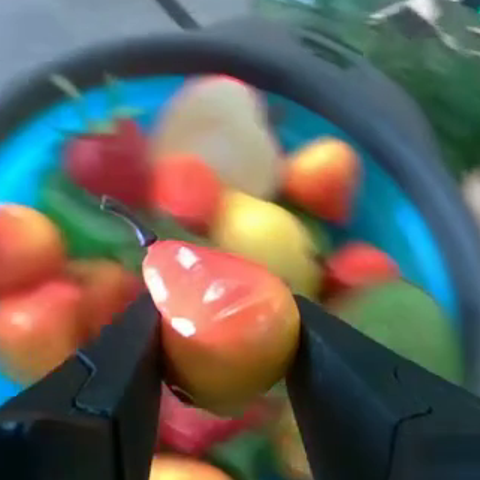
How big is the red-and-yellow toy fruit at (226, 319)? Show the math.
True size ≈ 3.2 cm
Endpoints: (209, 247), (246, 401)
Size in pixels = sqrt((246 - 209)^2 + (401 - 247)^2) = 158 px
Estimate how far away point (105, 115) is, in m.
0.196
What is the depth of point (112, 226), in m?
0.171
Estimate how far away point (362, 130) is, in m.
0.203
